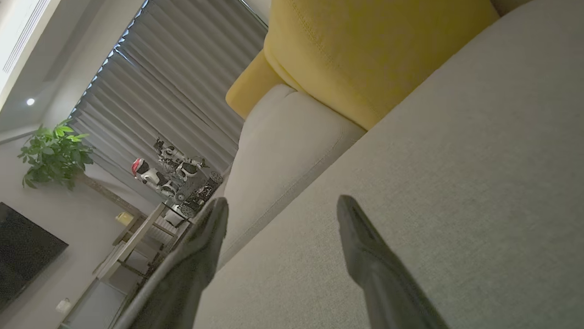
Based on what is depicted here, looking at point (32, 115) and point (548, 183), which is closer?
point (548, 183)

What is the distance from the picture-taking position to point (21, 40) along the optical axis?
2.384 meters

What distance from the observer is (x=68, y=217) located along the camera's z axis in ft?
9.185

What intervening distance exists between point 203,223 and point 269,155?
0.777 meters

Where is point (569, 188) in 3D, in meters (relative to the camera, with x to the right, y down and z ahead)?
(0.178, 0.015, 0.173)

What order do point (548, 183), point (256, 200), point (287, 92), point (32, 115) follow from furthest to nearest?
point (32, 115), point (287, 92), point (256, 200), point (548, 183)

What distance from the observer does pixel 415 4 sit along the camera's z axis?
49.0 cm

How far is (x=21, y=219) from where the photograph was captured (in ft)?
7.640

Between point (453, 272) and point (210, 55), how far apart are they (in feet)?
12.560

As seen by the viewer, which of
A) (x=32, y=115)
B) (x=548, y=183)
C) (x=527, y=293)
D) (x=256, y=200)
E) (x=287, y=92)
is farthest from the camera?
(x=32, y=115)

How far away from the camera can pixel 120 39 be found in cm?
334.2

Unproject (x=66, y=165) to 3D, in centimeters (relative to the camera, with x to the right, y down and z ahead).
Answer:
(-261.8, 0.4, 298.2)

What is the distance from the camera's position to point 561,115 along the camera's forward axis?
0.695 feet

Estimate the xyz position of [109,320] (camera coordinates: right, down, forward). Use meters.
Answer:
(-1.519, 1.292, 2.056)

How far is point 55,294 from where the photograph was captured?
2151 mm

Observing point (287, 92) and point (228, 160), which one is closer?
point (287, 92)

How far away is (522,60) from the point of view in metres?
0.294

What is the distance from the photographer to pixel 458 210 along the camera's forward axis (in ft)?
0.718

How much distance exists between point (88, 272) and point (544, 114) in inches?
134.25

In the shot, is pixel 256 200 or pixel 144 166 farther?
pixel 144 166

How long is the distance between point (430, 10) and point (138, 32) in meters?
3.850

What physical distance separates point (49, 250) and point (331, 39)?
3.128 m

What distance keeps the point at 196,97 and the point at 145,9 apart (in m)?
1.172
